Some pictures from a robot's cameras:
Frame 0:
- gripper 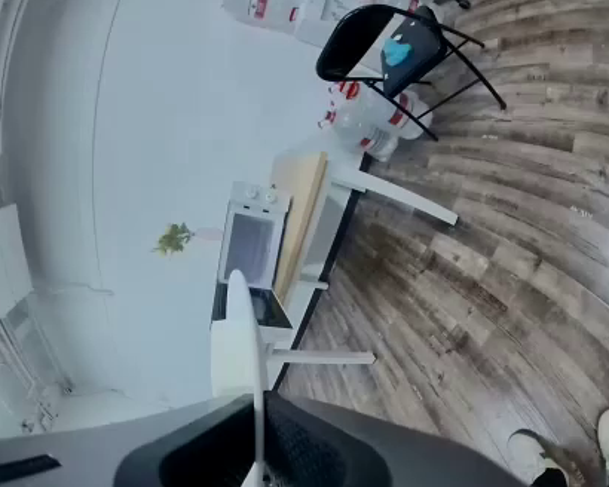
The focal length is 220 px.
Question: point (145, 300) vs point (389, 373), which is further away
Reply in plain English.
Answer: I think point (145, 300).

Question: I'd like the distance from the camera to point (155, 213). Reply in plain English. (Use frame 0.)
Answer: It's 1.51 meters away.

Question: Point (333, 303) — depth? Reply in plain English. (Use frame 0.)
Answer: Approximately 1.83 meters.

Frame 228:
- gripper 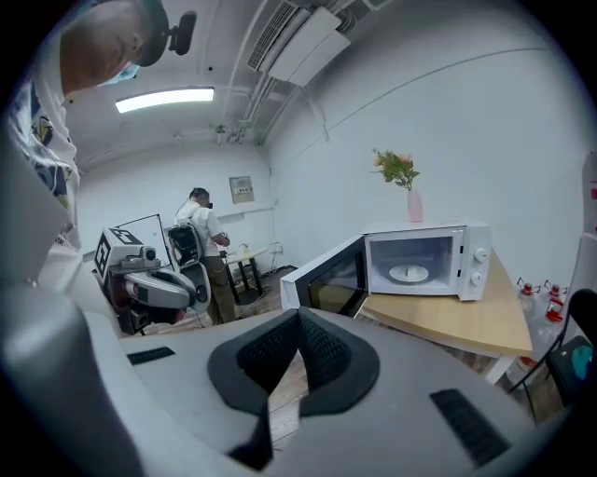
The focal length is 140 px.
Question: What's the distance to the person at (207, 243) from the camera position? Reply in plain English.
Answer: Somewhere near 1.08 meters.

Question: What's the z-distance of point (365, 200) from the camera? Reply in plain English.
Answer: 1.35 meters from the camera.

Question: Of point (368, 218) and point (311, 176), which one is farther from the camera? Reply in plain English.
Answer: Point (311, 176) sits farther back.

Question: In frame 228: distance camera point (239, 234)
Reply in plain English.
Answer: Its depth is about 2.64 meters.

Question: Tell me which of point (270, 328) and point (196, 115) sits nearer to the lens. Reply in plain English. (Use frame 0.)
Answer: I'd say point (270, 328).

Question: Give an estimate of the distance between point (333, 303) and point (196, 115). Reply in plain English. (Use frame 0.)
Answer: Just about 1.76 meters.

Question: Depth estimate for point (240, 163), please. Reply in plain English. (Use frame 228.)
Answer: I'd estimate 2.60 meters.

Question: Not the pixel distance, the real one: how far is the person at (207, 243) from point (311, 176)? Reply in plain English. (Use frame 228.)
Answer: 1.58 meters or so.

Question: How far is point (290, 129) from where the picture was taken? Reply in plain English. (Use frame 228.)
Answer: Its depth is about 2.03 meters.

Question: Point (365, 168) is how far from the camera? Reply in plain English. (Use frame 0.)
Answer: Around 1.78 meters.

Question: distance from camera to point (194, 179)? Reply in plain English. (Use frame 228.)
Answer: Close to 2.12 meters.

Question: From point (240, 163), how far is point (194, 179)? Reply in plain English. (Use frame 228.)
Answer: They're about 0.97 meters apart.

